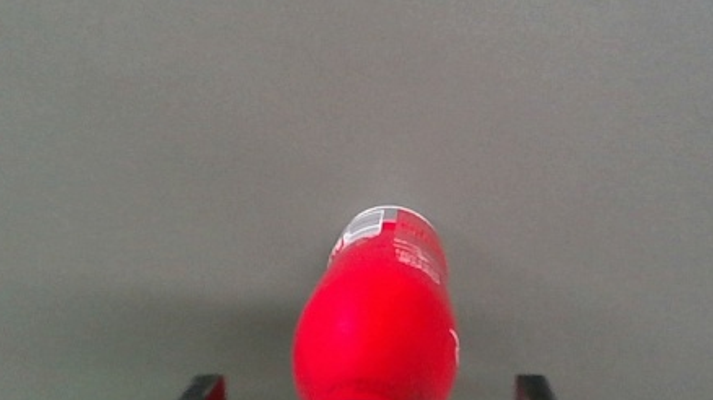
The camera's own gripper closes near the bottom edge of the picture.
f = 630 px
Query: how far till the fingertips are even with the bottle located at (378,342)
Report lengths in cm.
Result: 1.2 cm
